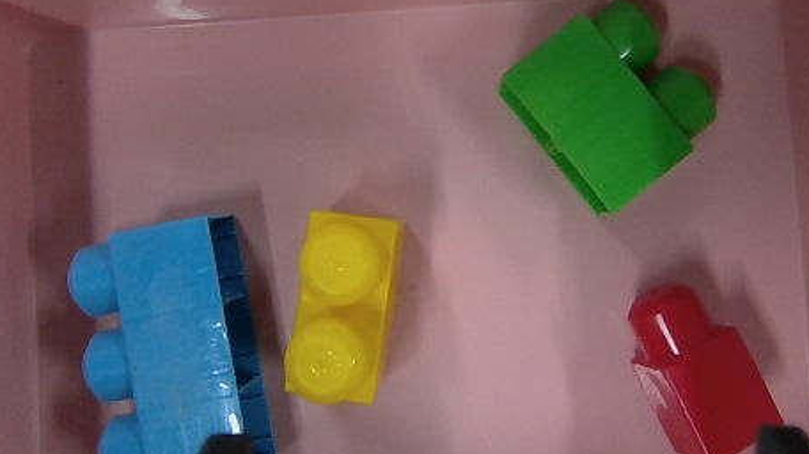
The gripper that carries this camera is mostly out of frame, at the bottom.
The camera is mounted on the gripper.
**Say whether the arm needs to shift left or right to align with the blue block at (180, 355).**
left

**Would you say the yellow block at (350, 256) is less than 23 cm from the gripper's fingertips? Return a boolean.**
True

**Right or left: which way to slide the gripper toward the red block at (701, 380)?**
right

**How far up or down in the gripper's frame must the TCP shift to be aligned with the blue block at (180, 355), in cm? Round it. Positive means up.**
-3

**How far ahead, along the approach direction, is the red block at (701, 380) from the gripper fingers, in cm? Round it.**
12

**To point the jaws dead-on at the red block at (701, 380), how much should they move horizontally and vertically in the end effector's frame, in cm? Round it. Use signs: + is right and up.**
(8, -3)

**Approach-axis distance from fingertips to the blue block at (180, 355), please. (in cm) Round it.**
13

